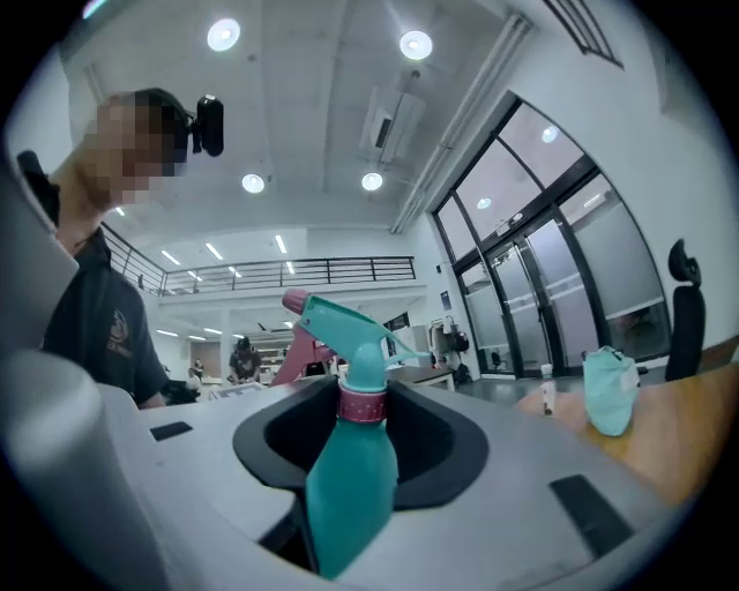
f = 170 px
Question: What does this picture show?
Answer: A wide-angle view from a gripper shows a spray bottle up close, a person in a dark shirt wearing a head-mounted device, a wooden surface with a few items on it, and large glass doors in a white room with a railed upper level.

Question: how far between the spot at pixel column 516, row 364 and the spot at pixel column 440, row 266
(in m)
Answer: about 2.46 meters

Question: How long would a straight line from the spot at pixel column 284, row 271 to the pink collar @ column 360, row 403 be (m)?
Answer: about 4.39 meters

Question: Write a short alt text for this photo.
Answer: Fisheye view of a teal spray bottle in front of a dark gripper, with a person at the left in a bright, high-ceilinged room.

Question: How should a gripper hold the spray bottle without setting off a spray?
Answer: Grip it around the body below the collar and keep clear of the trigger.

